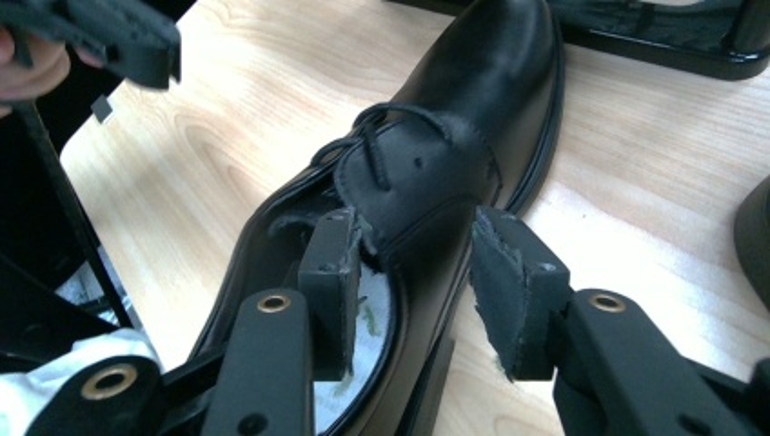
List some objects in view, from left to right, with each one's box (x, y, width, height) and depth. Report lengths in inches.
1. white cloth: [0, 329, 160, 107], 10.7 in
2. black leather shoe: [194, 0, 369, 434], 6.4 in
3. black round object: [734, 176, 36, 133], 6.3 in

